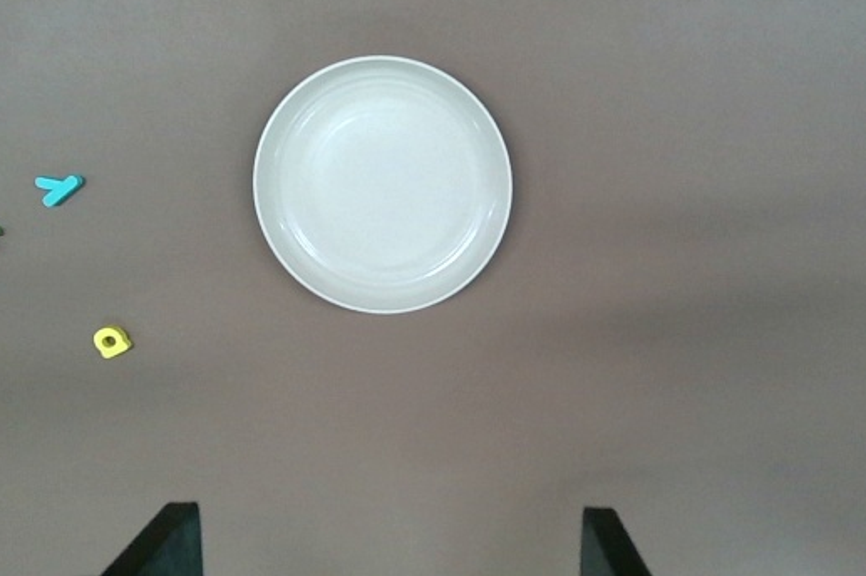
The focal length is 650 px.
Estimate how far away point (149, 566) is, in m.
0.123
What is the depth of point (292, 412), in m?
0.578
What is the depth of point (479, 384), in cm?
57.5
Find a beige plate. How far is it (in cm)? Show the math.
Pixel: (381, 185)
Edge pixels: (253, 185), (513, 185)
Apparent span = 513 − 253 = 260 px
Real span ≈ 19.9 cm
Distance from the camera = focal length × real span ÷ apparent span = 650 × 19.9 ÷ 260 = 49.7 cm
